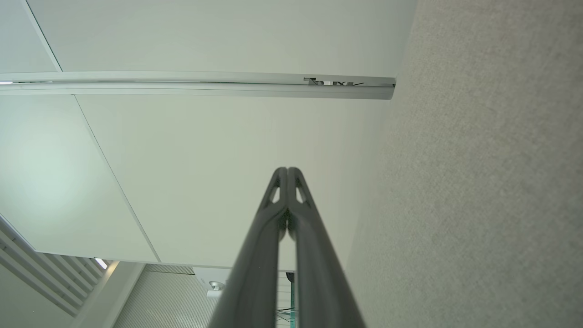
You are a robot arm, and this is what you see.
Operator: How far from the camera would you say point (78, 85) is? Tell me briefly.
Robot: Seen from the camera, point (78, 85) lies at a depth of 27.0 in.
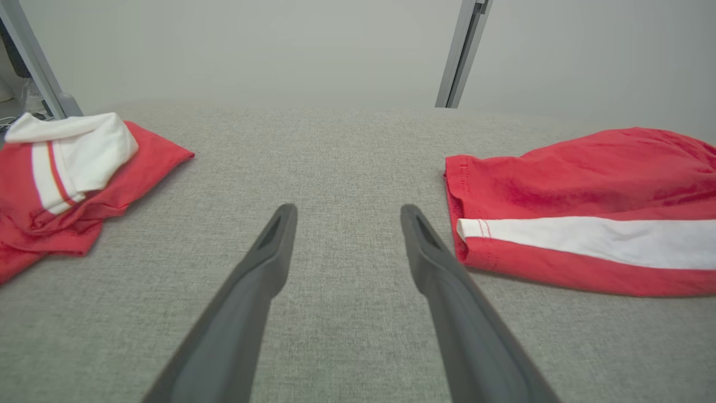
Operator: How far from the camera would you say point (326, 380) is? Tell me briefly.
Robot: Seen from the camera, point (326, 380) lies at a depth of 5.1 in.
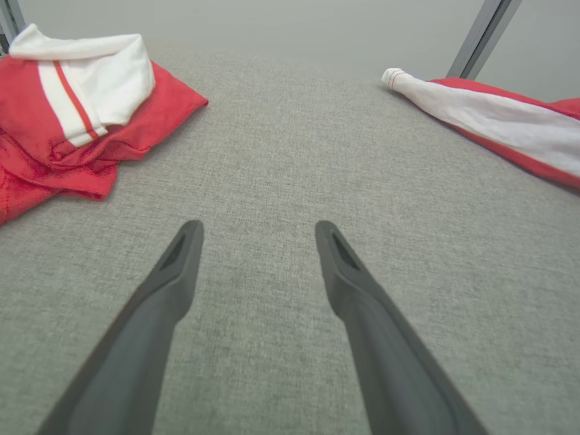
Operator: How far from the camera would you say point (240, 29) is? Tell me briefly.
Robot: Seen from the camera, point (240, 29) lies at a depth of 23.4 in.
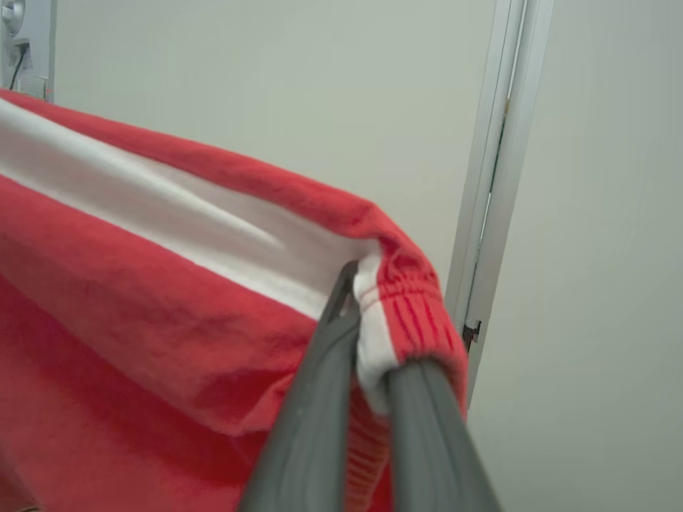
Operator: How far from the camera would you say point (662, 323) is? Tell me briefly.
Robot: Seen from the camera, point (662, 323) lies at a depth of 15.8 in.
